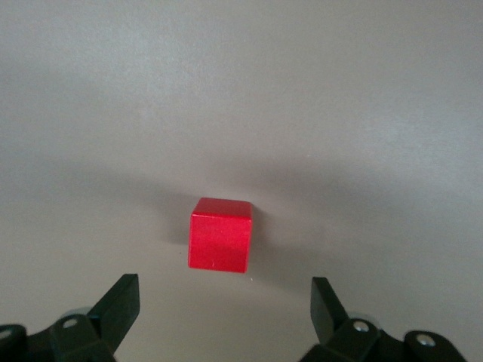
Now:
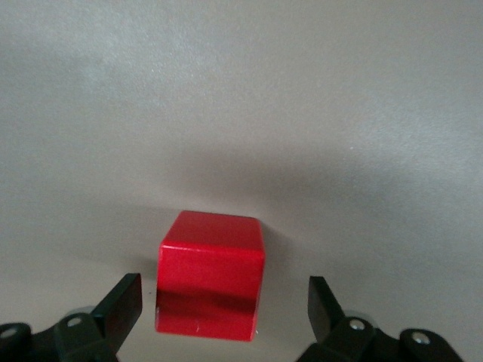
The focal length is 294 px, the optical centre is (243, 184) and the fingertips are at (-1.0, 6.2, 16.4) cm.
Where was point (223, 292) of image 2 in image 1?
[228, 242]
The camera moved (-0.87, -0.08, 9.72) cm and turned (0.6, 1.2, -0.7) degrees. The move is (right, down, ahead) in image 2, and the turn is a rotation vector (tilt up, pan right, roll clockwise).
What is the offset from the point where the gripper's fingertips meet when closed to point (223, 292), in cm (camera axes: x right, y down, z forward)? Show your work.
Same point in image 1: (228, 242)
Lens distortion: small
Corrected for the turn = (228, 242) rotated by (-0.6, -1.2, 0.7) degrees = (221, 245)
Parallax in y = 245 - 292 = -47 px
Pixels from centre = 245 - 184 = 61 px
Depth = (focal length · move down - pixels from centre · move ahead) / parallax = (294 · (-0.08) - 61 · 9.72) / (-47) = (-23.52 - 592.92) / (-47) = -616.44 / (-47) = 13.1 cm
Right of the camera = (x - centre x) · depth / focal length = (223 - 243) · 13.1 / 294 = -0.9 cm
Down from the camera = (y - centre y) · depth / focal length = (292 - 184) · 13.1 / 294 = 4.8 cm
From the fingertips = (right, down, depth) - fingertips = (-0.9, 4.8, 13.1) - (-1.0, 6.2, 16.4) = (0.1, -1.4, -3.3) cm
Between the fingers? maybe
